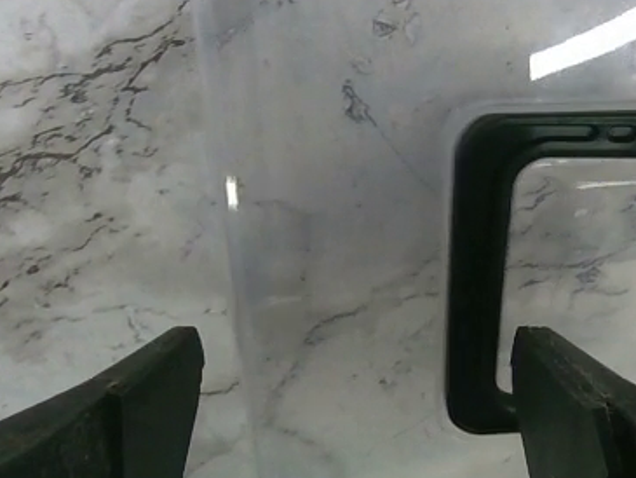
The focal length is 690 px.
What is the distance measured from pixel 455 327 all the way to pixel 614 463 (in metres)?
0.09

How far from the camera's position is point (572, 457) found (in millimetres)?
103

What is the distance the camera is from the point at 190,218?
0.521 ft

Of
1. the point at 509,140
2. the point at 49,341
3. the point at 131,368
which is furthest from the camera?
the point at 49,341

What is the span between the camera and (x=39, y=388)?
0.600 feet

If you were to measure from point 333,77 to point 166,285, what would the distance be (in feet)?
0.21

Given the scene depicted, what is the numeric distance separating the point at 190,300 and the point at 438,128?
72 millimetres

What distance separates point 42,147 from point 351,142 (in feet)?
0.21

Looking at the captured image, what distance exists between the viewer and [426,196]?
0.15 m

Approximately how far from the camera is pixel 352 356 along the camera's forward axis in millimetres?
177

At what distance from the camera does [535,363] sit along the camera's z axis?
0.13 metres

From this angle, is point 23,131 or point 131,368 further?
point 23,131

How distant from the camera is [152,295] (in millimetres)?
169

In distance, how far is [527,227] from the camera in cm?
15.8

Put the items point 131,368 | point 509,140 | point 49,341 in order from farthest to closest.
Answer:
point 49,341
point 509,140
point 131,368

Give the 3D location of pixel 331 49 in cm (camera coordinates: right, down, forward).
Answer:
(0.3, -3.8, 14.0)

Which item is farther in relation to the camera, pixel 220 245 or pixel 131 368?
pixel 220 245

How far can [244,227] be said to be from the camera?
0.524 ft

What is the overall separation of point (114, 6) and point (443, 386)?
0.12m

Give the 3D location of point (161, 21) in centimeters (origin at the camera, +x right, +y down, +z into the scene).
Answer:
(-3.0, -4.2, 13.9)

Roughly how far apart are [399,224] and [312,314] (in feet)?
0.11

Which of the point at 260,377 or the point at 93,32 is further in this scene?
the point at 260,377

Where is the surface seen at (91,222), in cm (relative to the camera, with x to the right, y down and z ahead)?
(-5.0, -0.4, 16.0)
